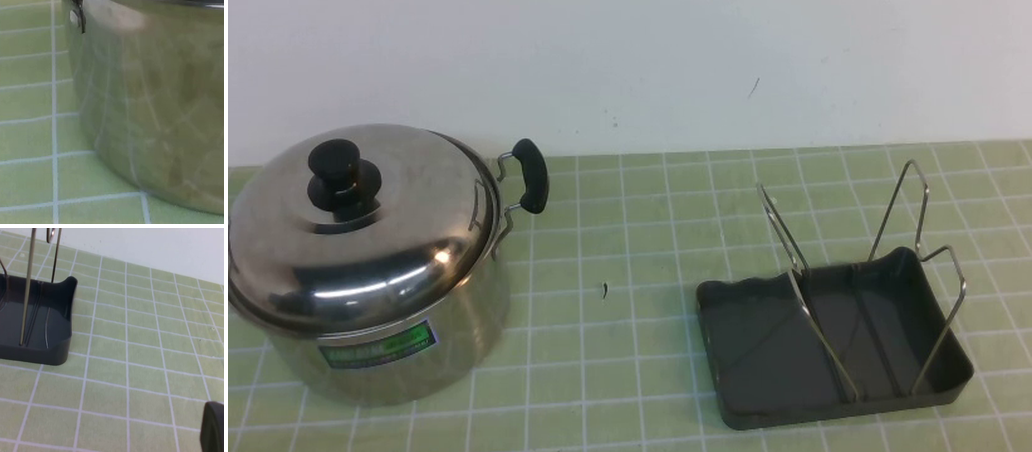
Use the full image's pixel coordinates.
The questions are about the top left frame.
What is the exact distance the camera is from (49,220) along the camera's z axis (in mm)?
356

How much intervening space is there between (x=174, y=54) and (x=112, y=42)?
0.036m

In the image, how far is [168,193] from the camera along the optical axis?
350mm

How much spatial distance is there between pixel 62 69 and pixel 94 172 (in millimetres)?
123

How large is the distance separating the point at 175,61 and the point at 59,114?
16.7cm

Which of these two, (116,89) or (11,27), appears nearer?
(116,89)

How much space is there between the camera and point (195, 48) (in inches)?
10.82

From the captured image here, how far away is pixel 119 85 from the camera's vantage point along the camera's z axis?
1.057 feet

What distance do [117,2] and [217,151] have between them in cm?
8.8

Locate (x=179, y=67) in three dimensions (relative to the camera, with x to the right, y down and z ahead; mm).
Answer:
(30, -20, 287)

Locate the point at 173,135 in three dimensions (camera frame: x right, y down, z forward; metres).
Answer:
(0.031, 0.012, 0.318)

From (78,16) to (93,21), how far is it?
0.59 inches

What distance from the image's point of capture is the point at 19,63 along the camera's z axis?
49.7cm

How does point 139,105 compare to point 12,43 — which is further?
point 12,43

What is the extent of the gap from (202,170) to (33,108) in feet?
0.527

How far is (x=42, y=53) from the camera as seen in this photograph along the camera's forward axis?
1.659 feet

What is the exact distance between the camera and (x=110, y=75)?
0.323 metres

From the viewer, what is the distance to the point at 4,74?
48.6 centimetres

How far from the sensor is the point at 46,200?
36.9cm

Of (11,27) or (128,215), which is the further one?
(11,27)

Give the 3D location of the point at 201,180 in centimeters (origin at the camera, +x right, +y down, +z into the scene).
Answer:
(4.6, 3.6, 33.1)
